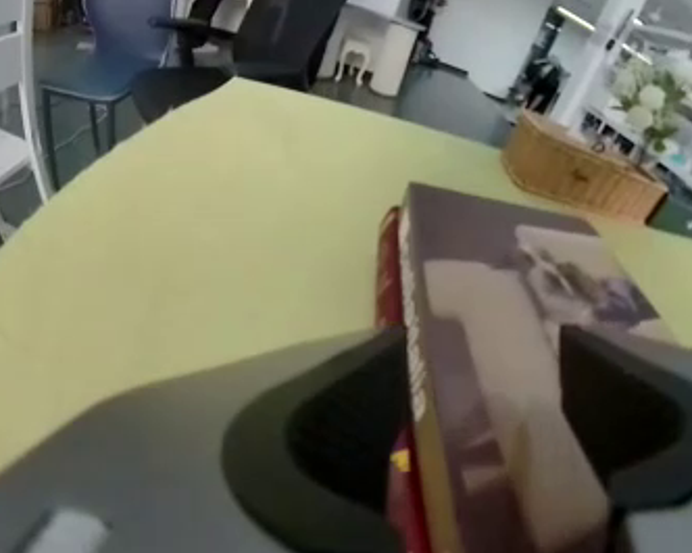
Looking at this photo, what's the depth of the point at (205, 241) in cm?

25.2 centimeters.

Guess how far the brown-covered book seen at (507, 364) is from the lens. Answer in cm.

12.5 centimeters.

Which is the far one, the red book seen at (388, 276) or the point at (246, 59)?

The point at (246, 59).

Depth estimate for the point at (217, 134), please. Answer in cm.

34.7 centimeters.

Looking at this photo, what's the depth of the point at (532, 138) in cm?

36.5 centimeters.

